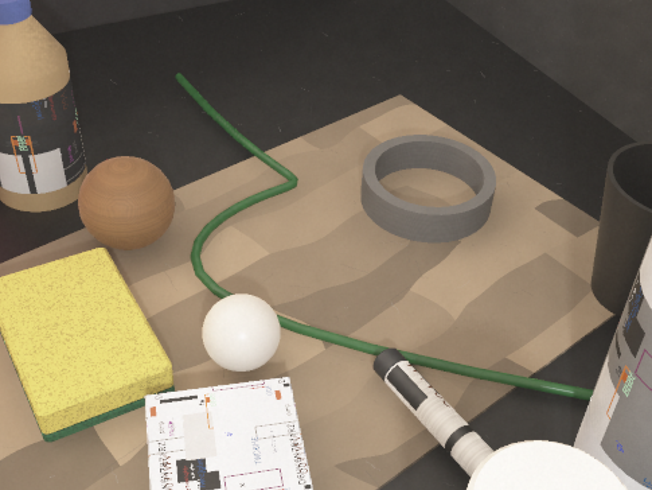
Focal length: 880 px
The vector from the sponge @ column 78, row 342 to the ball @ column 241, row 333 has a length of 0.087 m.
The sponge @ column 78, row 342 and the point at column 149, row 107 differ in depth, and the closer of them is the sponge @ column 78, row 342.
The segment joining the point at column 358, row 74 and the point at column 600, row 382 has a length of 0.407 m.
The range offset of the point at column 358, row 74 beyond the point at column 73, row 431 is 0.294 m.
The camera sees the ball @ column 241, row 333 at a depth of 0.469 m.
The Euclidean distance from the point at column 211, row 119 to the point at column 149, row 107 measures 0.051 m.
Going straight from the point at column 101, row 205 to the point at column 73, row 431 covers 0.140 m.
